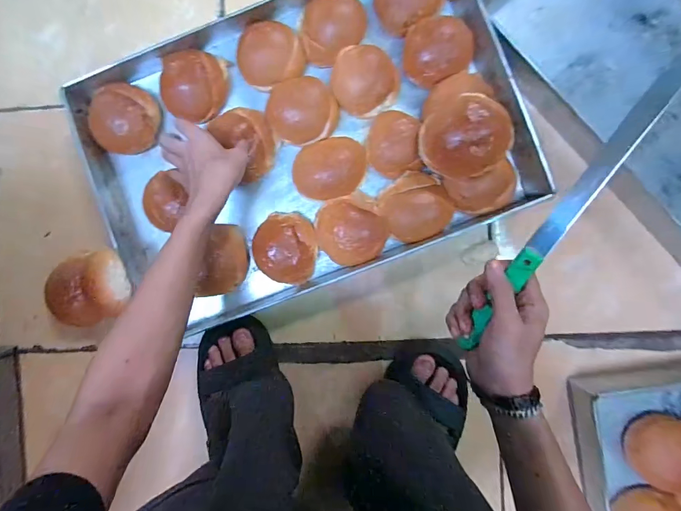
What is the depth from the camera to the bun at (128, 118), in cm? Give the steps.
Opposite edges: (86, 118), (162, 118)
Real span across the line of sight ~ 11.7 cm
Span in pixels = 162 - 86 = 76 px
Focal length ~ 340 px
Distance from the camera = focal length * real span / span in pixels = 340 * 11.7 / 76 = 52.3 cm
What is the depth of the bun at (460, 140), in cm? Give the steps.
Opposite edges: (418, 135), (513, 135)
Real span across the line of sight ~ 13.0 cm
Span in pixels = 513 - 418 = 95 px
Distance from the camera = focal length * real span / span in pixels = 340 * 13.0 / 95 = 46.5 cm
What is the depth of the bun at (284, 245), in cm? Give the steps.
Opposite edges: (285, 213), (285, 284)
Real span across the line of sight ~ 10.8 cm
Span in pixels = 284 - 213 = 71 px
Distance from the camera = focal length * real span / span in pixels = 340 * 10.8 / 71 = 51.7 cm
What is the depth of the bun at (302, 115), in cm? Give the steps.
Opposite edges: (265, 111), (339, 111)
Real span across the line of sight ~ 11.2 cm
Span in pixels = 339 - 265 = 74 px
Distance from the camera = focal length * real span / span in pixels = 340 * 11.2 / 74 = 51.5 cm
